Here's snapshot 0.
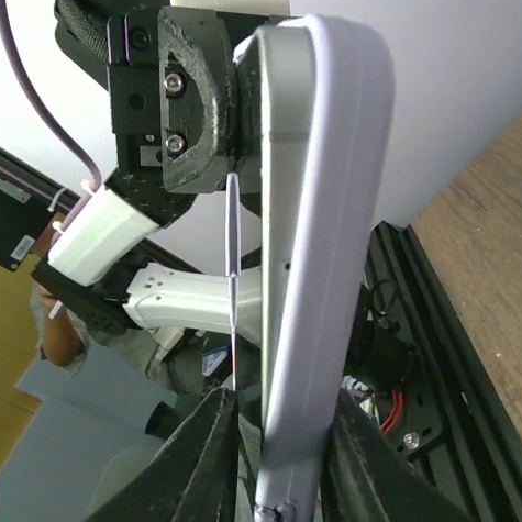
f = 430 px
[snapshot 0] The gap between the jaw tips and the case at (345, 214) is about 5 cm.
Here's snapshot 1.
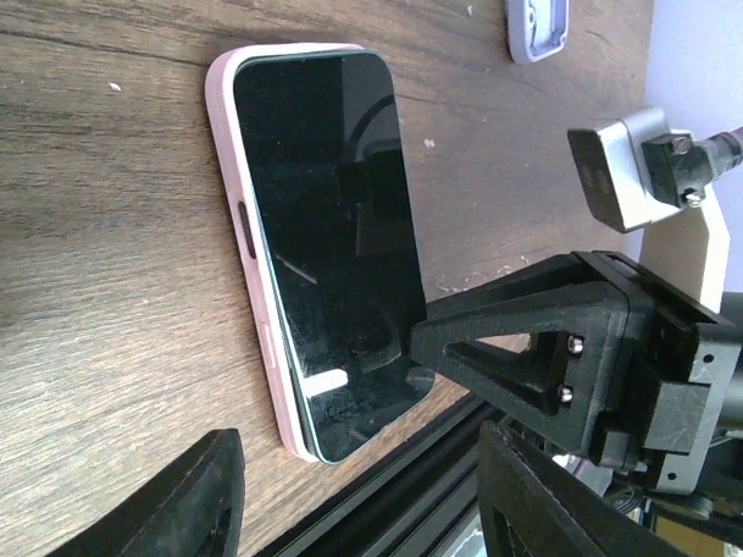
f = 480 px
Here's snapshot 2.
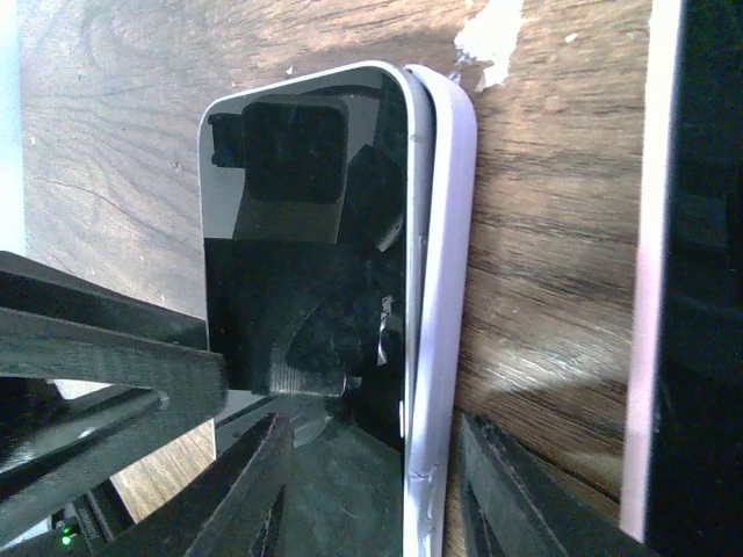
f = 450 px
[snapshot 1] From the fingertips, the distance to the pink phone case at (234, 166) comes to 9 cm.
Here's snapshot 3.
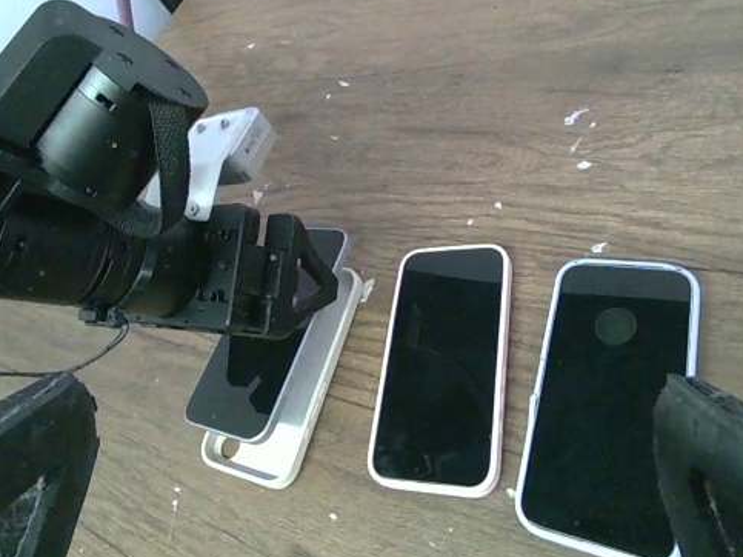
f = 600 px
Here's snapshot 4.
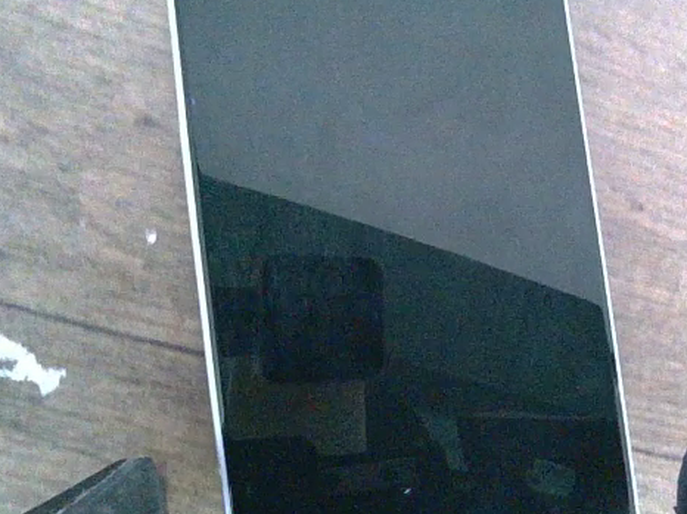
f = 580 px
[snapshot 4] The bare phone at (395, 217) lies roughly 5 cm from the fingertips.
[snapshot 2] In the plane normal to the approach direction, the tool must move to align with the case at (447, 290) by 1 cm right and 3 cm up.
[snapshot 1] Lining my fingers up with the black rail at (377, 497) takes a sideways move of 1 cm right.
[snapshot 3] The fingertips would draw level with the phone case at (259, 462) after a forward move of 20 cm.
